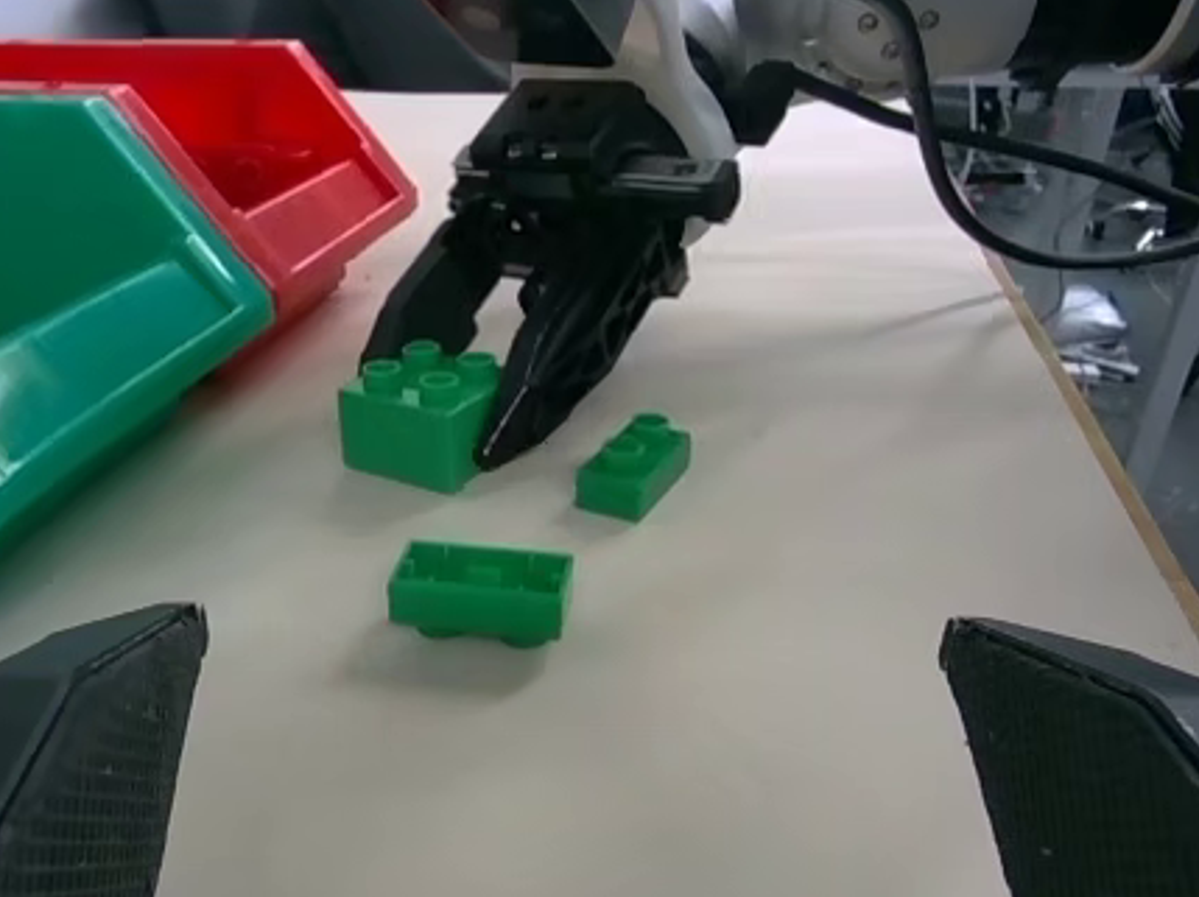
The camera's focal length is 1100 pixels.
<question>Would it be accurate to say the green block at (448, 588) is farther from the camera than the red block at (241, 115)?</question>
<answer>No.</answer>
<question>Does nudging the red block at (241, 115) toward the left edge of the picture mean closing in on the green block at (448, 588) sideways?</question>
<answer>No.</answer>
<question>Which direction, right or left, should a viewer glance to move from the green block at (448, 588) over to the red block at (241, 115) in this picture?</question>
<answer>Left.</answer>
